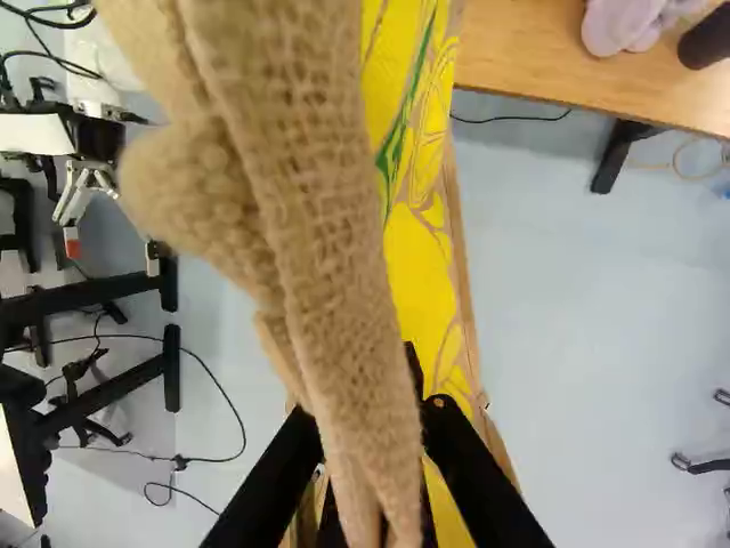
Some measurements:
Does the surface at 594,338 lie beyond 0.64 meters of the camera? True or false?
true
How long would a straight line from the surface at 617,167 to the surface at 170,297 be?
2.23 meters
Where along the depth axis is the surface at 172,450, counting from the camera?
1.83 meters
